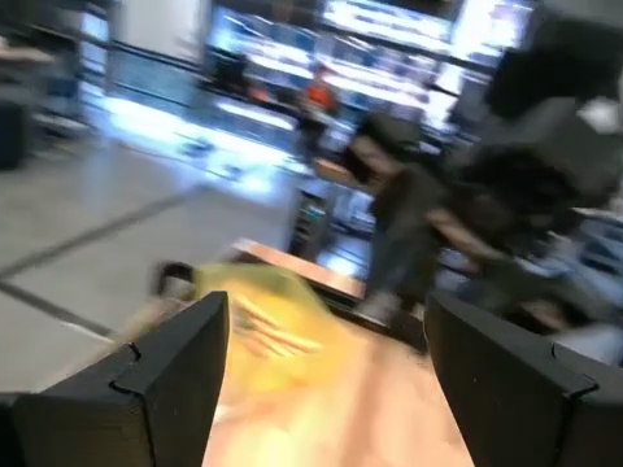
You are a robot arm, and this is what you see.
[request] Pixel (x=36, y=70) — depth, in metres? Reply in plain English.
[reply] Pixel (x=36, y=70) has a depth from the camera of 3.309 metres.
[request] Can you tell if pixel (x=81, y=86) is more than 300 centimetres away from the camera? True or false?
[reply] true
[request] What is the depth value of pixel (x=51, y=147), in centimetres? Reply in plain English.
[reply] Along the camera's viewing axis, pixel (x=51, y=147) is 366.9 centimetres out.
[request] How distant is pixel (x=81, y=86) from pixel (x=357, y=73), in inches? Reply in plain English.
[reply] The vector from pixel (x=357, y=73) to pixel (x=81, y=86) has a length of 115.8 inches.
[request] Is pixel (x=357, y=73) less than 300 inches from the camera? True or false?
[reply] true
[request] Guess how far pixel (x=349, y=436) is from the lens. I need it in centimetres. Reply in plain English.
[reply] The depth of pixel (x=349, y=436) is 56.6 centimetres.
